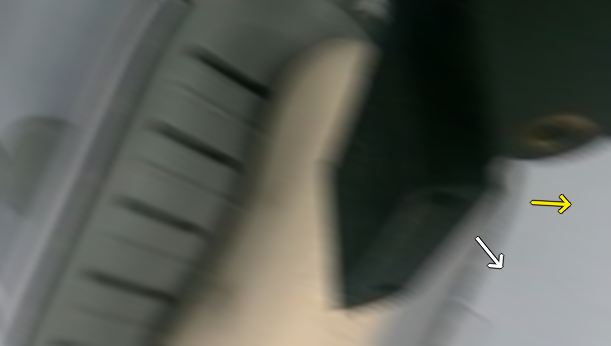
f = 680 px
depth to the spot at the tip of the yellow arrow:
21.9 centimeters.
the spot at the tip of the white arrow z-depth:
21.5 centimeters.
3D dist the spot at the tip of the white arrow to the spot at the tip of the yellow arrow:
2.7 centimeters.
